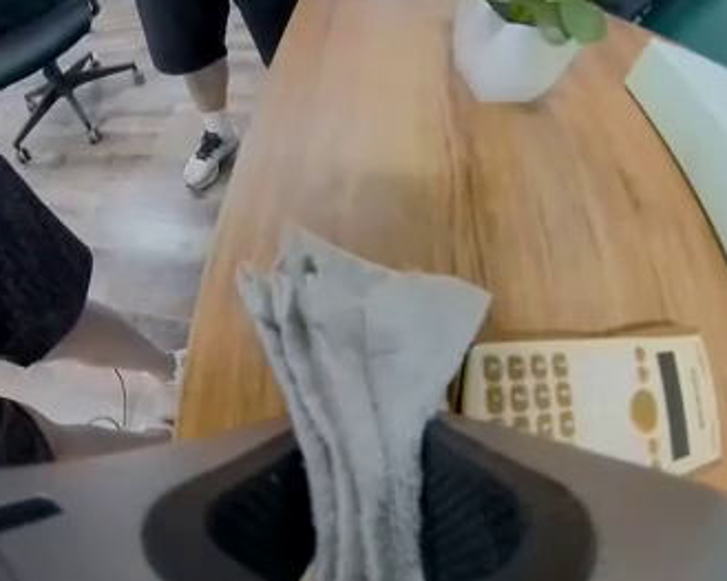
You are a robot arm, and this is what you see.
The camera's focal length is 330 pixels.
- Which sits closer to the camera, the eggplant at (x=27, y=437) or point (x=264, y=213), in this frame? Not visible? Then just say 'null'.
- null
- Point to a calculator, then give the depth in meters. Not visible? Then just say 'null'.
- (x=593, y=400), 0.125 meters
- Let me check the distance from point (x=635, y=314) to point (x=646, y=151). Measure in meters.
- 0.173 meters
